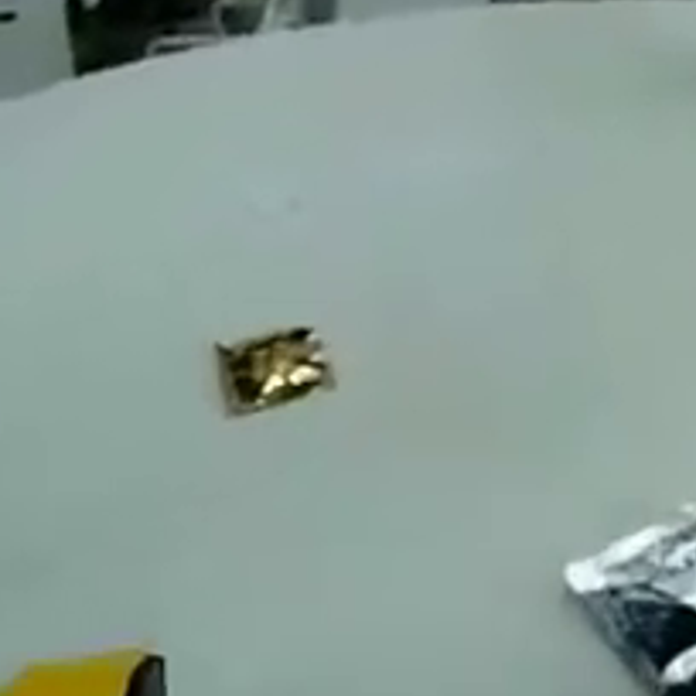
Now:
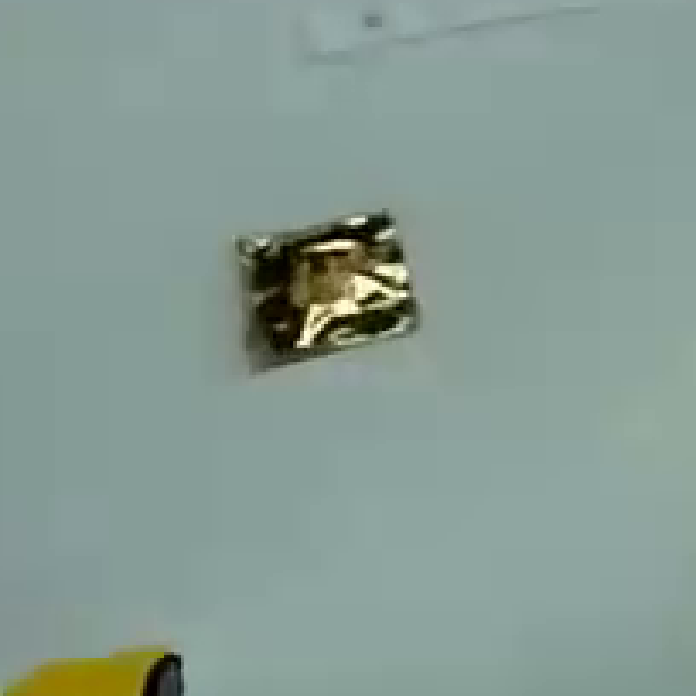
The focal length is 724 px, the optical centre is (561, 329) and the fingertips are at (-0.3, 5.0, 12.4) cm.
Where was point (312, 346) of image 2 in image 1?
[265, 402]
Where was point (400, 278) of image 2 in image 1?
[321, 361]
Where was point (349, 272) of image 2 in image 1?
[288, 360]
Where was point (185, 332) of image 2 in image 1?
[170, 402]
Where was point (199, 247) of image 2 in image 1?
[175, 346]
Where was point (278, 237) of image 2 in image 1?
[241, 343]
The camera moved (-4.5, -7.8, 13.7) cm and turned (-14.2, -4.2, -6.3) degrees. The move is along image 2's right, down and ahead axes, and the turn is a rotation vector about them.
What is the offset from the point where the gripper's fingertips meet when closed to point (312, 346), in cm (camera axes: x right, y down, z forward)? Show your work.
In image 1: (265, 402)
Lens distortion: noticeable, but triangulation still works here
Corrected for the turn = (265, 402) rotated by (14.2, 4.2, 6.3) degrees = (326, 193)
Shift in y = 193 − 346 = -153 px
Pixels from centre = 193 − 329 = -136 px
Depth = (focal length × move down − pixels from centre × move ahead) ÷ shift = (724 × (-7.8) − (-136) × 13.7) ÷ (-153) = (-5647.2 − (-1863.2)) ÷ (-153) = -3784 ÷ (-153) = 24.7 cm
Right of the camera ≈ -8.9 cm
Down from the camera ≈ 0.6 cm
From the fingertips = (right, down, depth) − fingertips = (-8.9, 0.6, 24.7) − (-0.3, 5.0, 12.4) = (-8.6, -4.4, 12.3) cm
Between the fingers? no
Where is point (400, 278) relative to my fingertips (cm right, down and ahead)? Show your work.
In image 1: (321, 361)
Lens distortion: small
Corrected for the turn = (321, 361) rotated by (14.2, 4.2, 6.3) degrees = (382, 157)
Shift in y = 157 − 278 = -121 px
Pixels from centre = 157 − 329 = -172 px
Depth = (focal length × move down − pixels from centre × move ahead) ÷ shift = (724 × (-7.8) − (-172) × 13.7) ÷ (-121) = (-5647.2 − (-2356.4)) ÷ (-121) = -3290.8 ÷ (-121) = 27.2 cm
Right of the camera = (x − centre x) × depth ÷ focal length = (400 − 561) × 27.2 ÷ 724 = -6.0 cm
Down from the camera = (y − centre y) × depth ÷ focal length = (278 − 329) × 27.2 ÷ 724 = -1.9 cm
From the fingertips = (right, down, depth) − fingertips = (-6.0, -1.9, 27.2) − (-0.3, 5.0, 12.4) = (-5.7, -6.9, 14.8) cm
Between the fingers? no
